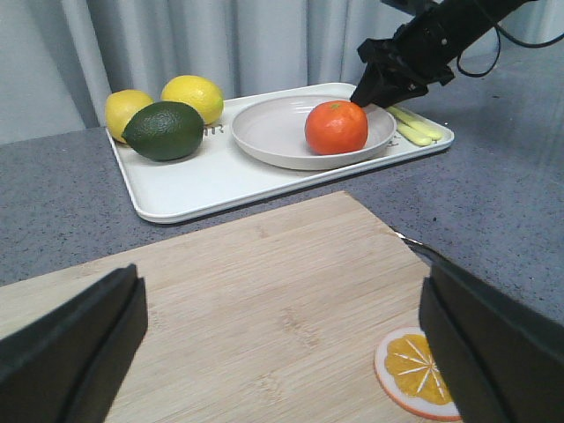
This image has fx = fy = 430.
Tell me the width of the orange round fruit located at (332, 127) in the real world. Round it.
Somewhere near 7 cm.

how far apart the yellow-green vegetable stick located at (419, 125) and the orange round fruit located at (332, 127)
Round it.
15 cm

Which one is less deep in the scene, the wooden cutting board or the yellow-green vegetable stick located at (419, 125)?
The wooden cutting board, it seems.

